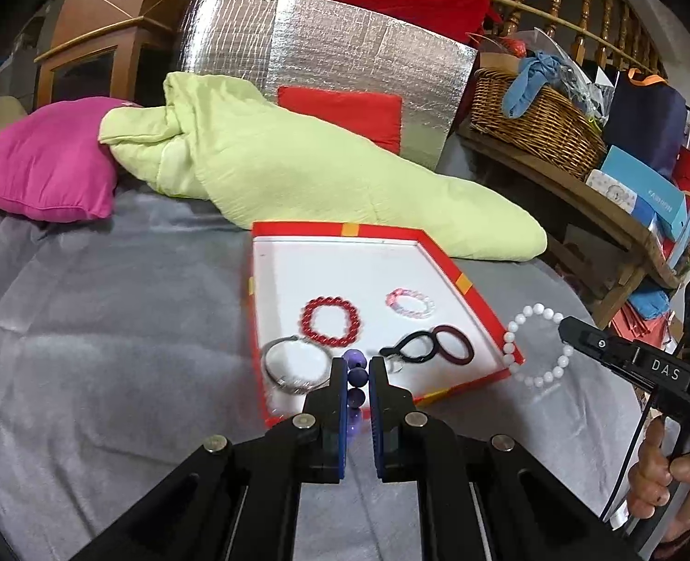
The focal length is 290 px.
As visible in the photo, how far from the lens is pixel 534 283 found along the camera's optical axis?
48.6 centimetres

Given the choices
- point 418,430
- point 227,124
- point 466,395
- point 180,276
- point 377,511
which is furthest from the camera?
point 227,124

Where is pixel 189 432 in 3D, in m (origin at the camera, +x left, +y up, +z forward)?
(0.116, -0.110, 0.164)

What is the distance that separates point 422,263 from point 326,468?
372 mm

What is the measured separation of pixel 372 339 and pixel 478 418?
132 millimetres

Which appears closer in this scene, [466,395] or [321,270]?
[466,395]

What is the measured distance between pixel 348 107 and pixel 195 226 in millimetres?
653

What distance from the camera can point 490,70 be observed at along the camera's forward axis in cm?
60.6

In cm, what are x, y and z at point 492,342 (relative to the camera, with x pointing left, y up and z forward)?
(-17.6, -7.2, 30.0)

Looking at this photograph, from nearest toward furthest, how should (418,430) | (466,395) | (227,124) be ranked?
1. (418,430)
2. (466,395)
3. (227,124)

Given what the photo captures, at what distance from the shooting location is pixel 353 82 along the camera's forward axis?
2.566 ft

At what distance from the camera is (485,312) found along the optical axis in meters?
0.317

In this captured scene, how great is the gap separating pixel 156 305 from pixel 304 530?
0.815 feet

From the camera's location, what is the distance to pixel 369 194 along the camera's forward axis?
1.350 feet

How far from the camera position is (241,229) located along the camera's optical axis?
40.3cm

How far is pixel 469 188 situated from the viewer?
535 millimetres

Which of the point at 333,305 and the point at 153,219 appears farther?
the point at 153,219

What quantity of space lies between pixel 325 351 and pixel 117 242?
353mm

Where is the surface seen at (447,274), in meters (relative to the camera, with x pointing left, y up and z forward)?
(-0.146, 0.010, 0.385)

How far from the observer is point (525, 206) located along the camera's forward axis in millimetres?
964

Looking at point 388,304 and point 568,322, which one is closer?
point 568,322

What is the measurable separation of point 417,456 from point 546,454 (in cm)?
25.6

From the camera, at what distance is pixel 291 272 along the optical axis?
1.091 ft
